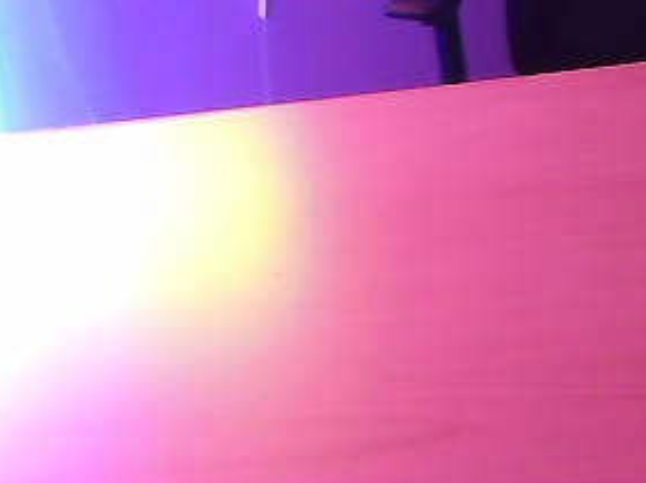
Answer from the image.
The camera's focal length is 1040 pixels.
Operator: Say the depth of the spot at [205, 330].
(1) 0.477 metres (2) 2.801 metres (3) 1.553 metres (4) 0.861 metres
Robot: (1)
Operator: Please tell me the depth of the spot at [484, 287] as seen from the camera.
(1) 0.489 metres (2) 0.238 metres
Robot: (1)
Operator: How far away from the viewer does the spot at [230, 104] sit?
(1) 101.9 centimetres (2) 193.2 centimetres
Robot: (2)
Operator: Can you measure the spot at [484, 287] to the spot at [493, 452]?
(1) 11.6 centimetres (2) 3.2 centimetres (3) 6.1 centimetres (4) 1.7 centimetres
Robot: (1)
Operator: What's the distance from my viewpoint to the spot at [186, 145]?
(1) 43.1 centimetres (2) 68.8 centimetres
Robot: (2)
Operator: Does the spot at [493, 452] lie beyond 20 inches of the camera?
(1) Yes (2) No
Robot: (2)
